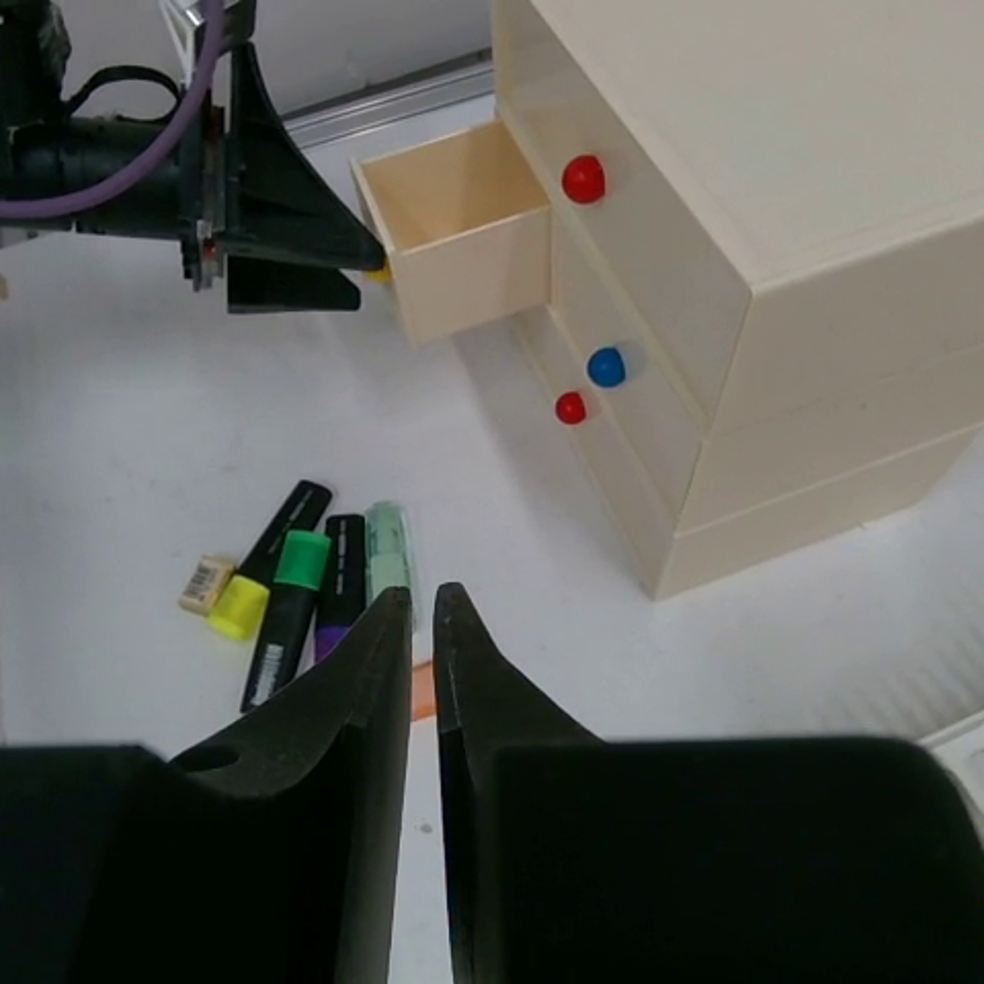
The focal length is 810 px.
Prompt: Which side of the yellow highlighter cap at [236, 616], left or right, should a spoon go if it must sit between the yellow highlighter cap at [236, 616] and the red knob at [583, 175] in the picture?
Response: Right

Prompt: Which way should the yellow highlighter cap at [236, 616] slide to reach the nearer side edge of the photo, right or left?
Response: Left

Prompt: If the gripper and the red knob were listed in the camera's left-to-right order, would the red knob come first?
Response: No

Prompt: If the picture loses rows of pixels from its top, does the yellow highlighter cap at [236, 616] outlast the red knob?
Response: Yes

